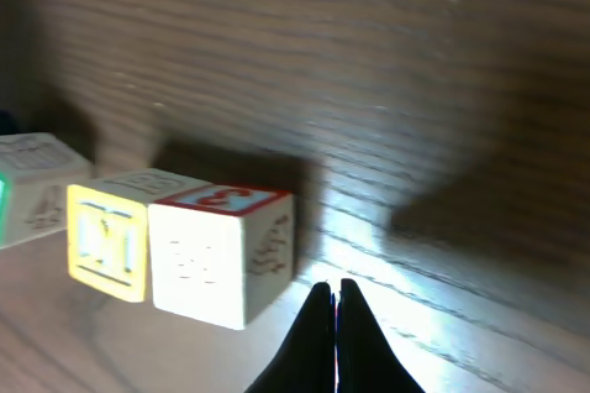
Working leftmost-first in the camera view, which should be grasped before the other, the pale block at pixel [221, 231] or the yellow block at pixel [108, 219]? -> The yellow block.
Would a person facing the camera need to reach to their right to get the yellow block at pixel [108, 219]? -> Yes.
